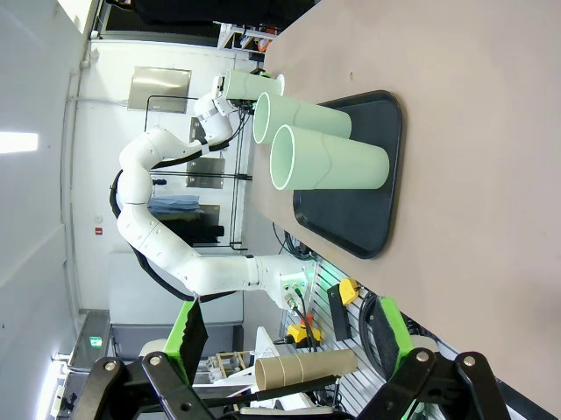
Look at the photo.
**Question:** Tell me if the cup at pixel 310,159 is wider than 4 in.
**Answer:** No.

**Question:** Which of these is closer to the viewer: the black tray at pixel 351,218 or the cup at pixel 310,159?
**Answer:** The cup.

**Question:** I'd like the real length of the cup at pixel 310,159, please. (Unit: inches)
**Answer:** 7 in.

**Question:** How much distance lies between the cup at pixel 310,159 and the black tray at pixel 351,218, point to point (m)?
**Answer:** 0.19 m.

